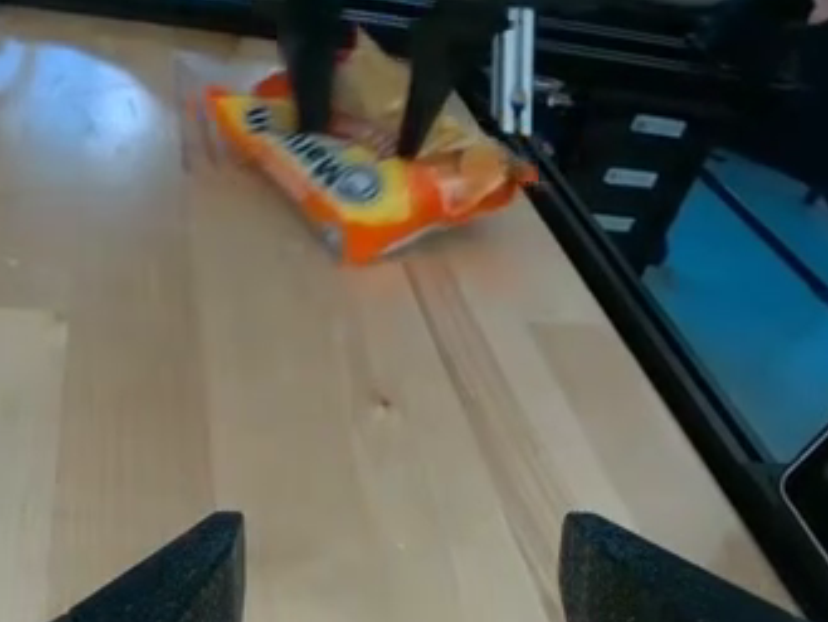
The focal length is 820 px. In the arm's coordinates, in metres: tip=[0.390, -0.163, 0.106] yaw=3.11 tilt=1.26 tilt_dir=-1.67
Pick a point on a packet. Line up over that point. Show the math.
Packet: pixel (376, 200)
Where the gripper would land: below the picture
Error right in the picture ≈ 0.027 m
Error up in the picture ≈ 0.265 m
Picture right, in the arm's axes = (cos(yaw), sin(yaw)) = (cos(3.11), sin(3.11)) = (-1.000, 0.032)
Picture up, in the arm's axes = (-sin(yaw), cos(yaw)) = (-0.032, -1.000)
Move = error right × picture right + error up × picture up = 0.027 × (-1.000, 0.032) + 0.265 × (-0.032, -1.000) = (-0.035, -0.264) m
Target = tip + move = (0.390, -0.163) + (-0.035, -0.264) = (0.355, -0.427) m
Length of the move = √((-0.035)² + (-0.264)²) = 0.266 m
Lined up before moving (within 0.02 m)? 0.266 ≥ 0.02, so no
